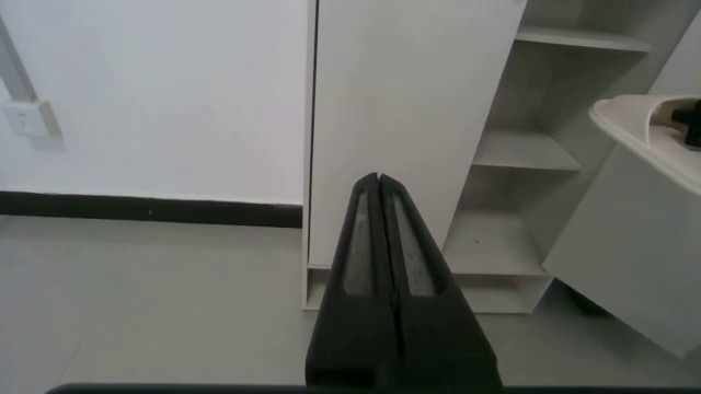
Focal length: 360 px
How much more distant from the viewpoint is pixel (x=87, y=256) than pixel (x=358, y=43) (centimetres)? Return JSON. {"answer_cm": 31.7}
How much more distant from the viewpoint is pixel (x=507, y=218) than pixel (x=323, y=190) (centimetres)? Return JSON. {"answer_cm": 23.5}
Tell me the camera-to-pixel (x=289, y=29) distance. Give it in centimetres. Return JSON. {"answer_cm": 61.6}
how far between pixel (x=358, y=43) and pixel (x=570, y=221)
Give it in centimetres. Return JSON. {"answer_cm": 46.3}
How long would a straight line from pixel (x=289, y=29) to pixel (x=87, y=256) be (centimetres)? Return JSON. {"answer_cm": 60.9}
